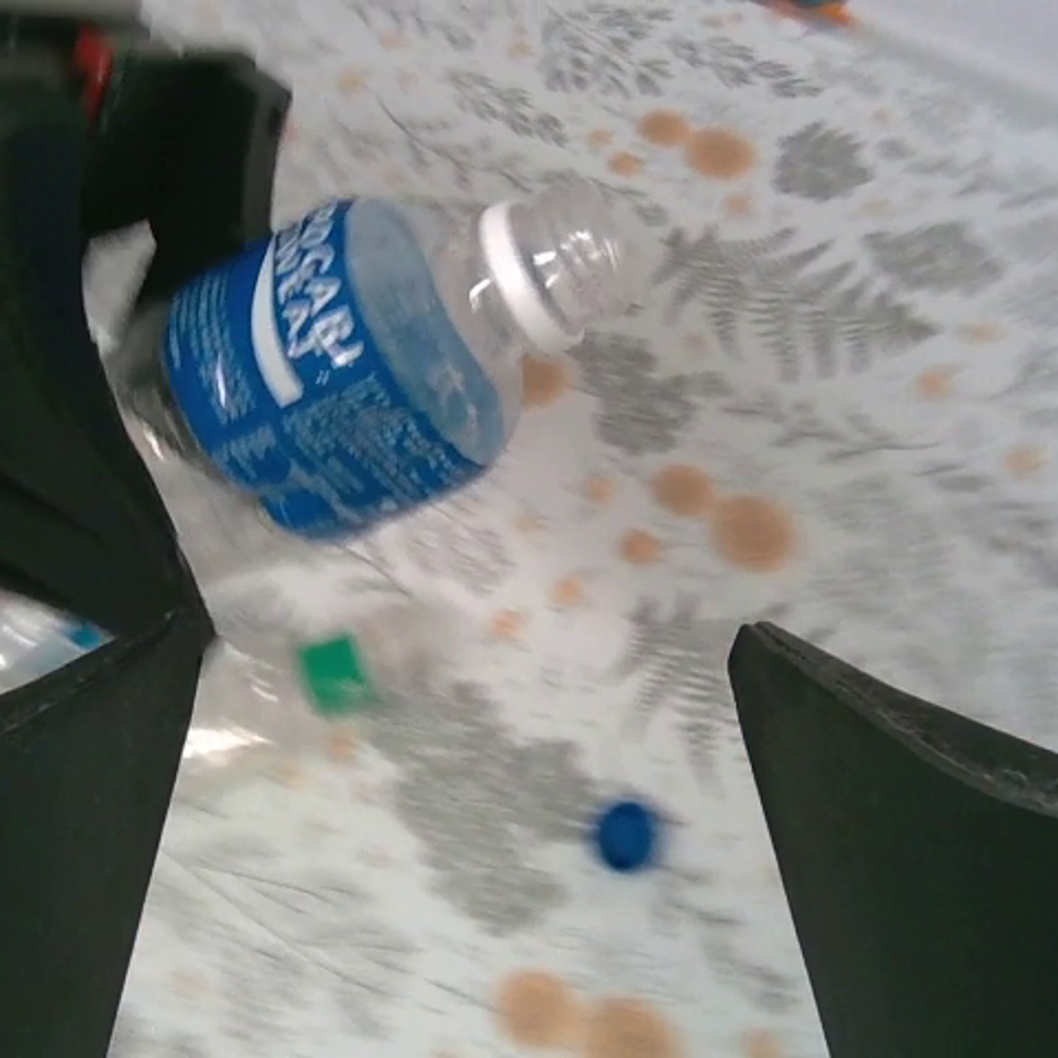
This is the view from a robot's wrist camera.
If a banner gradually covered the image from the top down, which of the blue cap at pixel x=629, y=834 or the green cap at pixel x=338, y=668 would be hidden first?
The green cap.
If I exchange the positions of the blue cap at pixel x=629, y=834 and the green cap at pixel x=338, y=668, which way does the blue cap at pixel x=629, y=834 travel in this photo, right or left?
Left.
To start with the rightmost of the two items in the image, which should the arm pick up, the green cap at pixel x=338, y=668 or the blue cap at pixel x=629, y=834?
The blue cap.
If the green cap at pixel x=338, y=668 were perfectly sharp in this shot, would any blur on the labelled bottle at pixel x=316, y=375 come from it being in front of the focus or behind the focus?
In front of the focus.
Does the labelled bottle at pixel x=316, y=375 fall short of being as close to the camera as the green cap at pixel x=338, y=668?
No.
